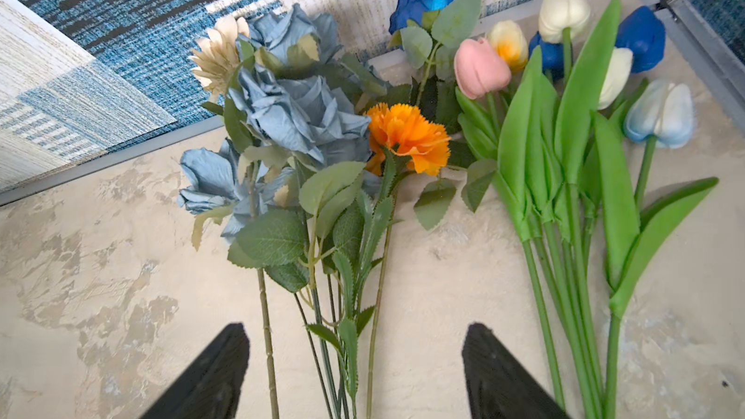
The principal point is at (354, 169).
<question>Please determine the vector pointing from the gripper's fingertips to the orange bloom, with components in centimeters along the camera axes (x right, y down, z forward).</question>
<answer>(3.2, -7.3, 12.1)</answer>
